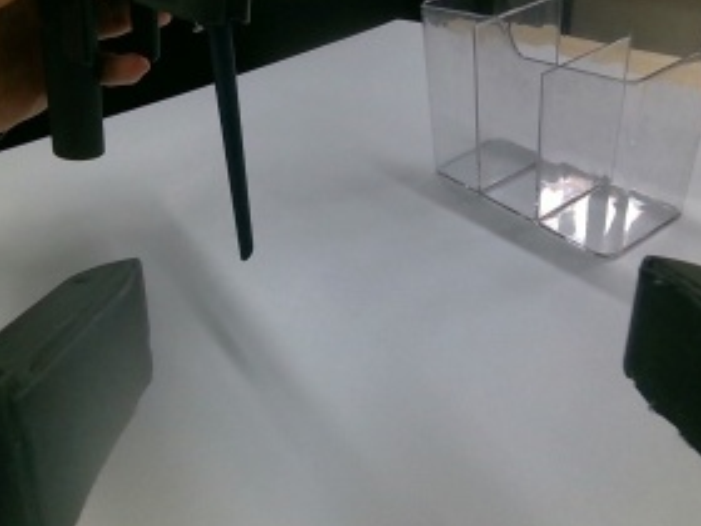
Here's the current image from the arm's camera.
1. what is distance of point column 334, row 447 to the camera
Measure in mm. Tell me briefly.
Relative to the camera, point column 334, row 447 sits at a depth of 196 millimetres.
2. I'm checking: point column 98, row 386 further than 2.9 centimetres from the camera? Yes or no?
yes
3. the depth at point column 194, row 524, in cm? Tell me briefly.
The depth of point column 194, row 524 is 18.1 centimetres.
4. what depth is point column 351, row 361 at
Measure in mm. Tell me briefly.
Seen from the camera, point column 351, row 361 lies at a depth of 226 millimetres.
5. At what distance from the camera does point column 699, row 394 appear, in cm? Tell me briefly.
Relative to the camera, point column 699, row 394 sits at a depth of 7.6 centimetres.
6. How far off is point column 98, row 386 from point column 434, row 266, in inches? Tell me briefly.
Taking depth into account, point column 434, row 266 and point column 98, row 386 are 8.3 inches apart.
